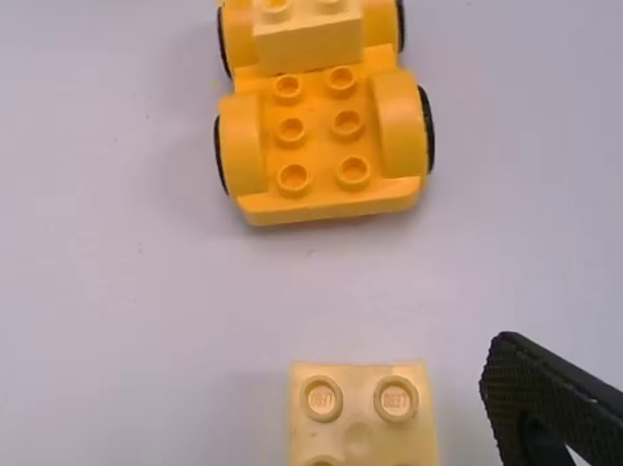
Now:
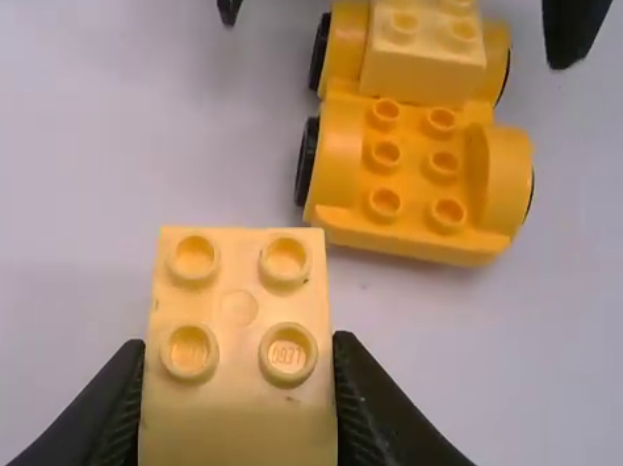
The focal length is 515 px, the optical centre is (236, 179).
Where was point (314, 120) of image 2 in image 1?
[218, 119]
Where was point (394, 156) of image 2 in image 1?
[300, 130]
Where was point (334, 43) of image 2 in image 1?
[229, 35]
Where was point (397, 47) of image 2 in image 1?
[275, 27]
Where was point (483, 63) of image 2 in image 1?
[358, 15]
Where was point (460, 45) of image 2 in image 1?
[332, 5]
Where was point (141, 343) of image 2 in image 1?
on the gripper
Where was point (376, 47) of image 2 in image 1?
[256, 33]
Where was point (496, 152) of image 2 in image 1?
[384, 102]
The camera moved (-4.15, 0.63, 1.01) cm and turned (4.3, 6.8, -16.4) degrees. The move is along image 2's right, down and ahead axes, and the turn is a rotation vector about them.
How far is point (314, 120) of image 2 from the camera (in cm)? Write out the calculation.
In image 1: (218, 119)
Lens distortion: small
With the camera's turn undone = (218, 119) rotated by (-4.3, -6.8, 16.4) degrees = (170, 146)
Shift in x = 170 - 314 = -144 px
Pixels from centre = 170 - 236 = -66 px
Depth = (focal length * move right - pixels from centre * move ahead) / shift = (515 * (-4.15) - (-66) * 1.01) / (-144) = (-2137.25 - (-66.66)) / (-144) = -2070.59 / (-144) = 14.4 cm
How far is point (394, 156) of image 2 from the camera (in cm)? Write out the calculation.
In image 1: (300, 130)
Lens distortion: small
With the camera's turn undone = (300, 130) rotated by (-4.3, -6.8, 16.4) degrees = (245, 180)
Shift in x = 245 - 394 = -149 px
Pixels from centre = 245 - 236 = 9 px
Depth = (focal length * move right - pixels from centre * move ahead) / shift = (515 * (-4.15) - 9 * 1.01) / (-149) = (-2137.25 - 9.09) / (-149) = -2146.34 / (-149) = 14.4 cm
